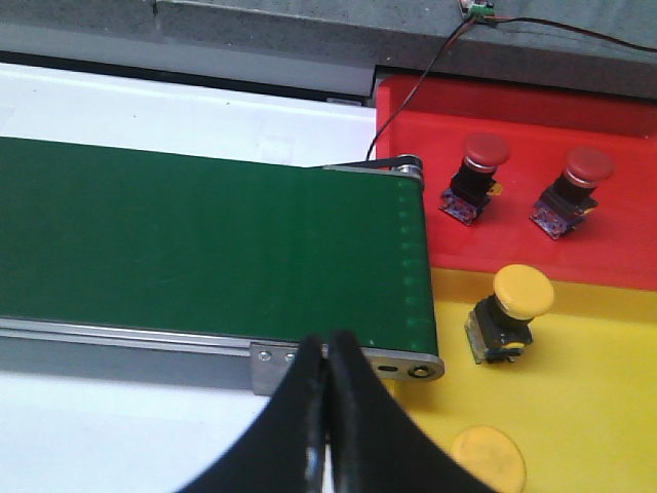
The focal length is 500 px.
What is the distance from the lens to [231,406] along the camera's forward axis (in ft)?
1.100

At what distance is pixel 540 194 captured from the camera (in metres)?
0.482

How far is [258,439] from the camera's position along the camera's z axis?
0.073 meters

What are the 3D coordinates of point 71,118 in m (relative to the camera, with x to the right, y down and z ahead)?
(-0.254, -0.116, 0.511)

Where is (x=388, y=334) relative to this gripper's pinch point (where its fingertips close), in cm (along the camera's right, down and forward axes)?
(3.5, 2.7, 18.4)

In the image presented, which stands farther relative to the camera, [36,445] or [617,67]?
[617,67]

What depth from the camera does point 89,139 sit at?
1.617 feet

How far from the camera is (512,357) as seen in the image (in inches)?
14.39

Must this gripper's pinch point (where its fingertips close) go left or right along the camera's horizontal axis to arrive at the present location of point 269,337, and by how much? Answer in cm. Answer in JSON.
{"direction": "left", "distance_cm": 3.5}

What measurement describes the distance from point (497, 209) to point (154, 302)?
1.034ft

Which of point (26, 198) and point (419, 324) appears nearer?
point (419, 324)

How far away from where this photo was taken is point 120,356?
328mm

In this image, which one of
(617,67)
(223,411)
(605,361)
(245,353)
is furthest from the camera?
(617,67)

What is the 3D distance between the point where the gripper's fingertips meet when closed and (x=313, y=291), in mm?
200

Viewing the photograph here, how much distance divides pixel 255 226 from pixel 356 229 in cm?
7.0

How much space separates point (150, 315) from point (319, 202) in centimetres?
13.9

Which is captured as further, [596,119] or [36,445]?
[596,119]

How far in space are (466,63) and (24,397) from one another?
46.3 cm

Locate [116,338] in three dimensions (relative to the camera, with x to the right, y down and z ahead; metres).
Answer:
(-0.120, 0.060, 0.293)

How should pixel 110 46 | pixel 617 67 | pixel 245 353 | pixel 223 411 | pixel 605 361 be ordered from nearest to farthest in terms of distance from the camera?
pixel 245 353, pixel 223 411, pixel 605 361, pixel 617 67, pixel 110 46

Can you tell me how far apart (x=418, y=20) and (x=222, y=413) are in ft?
1.304

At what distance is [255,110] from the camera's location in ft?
1.776

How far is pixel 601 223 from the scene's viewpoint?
1.528 feet

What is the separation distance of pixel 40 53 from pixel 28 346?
375mm

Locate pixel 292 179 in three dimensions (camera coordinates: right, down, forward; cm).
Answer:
(-2.5, -4.1, 37.7)

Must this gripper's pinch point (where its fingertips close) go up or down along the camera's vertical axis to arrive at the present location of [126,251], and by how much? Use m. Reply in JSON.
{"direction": "up", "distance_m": 0.021}

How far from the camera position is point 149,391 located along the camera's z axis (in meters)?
0.337
